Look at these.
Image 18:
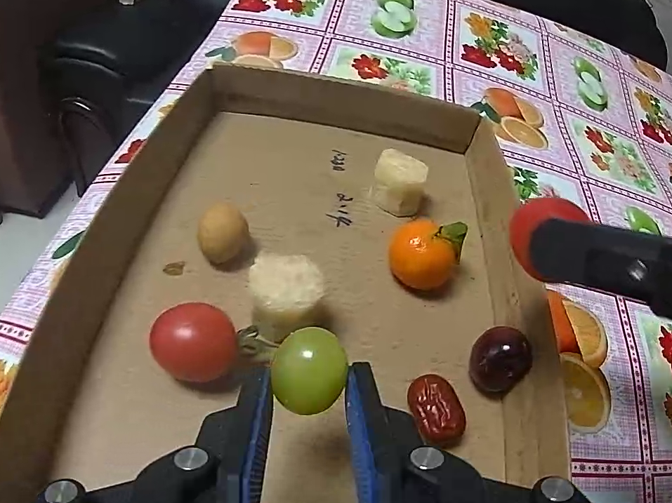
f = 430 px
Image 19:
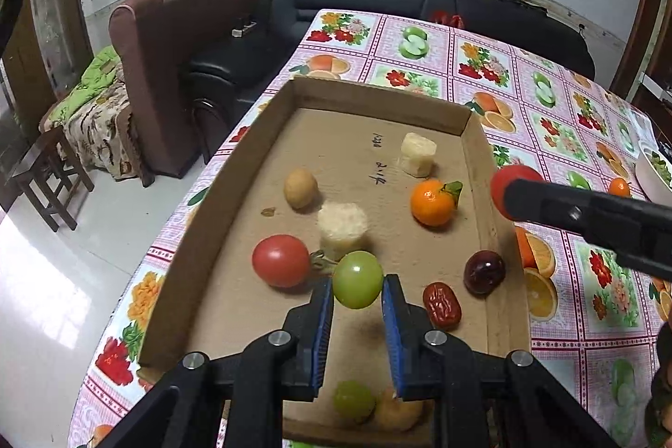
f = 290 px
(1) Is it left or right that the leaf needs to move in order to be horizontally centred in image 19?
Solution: left
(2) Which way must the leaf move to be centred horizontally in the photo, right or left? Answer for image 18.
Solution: left
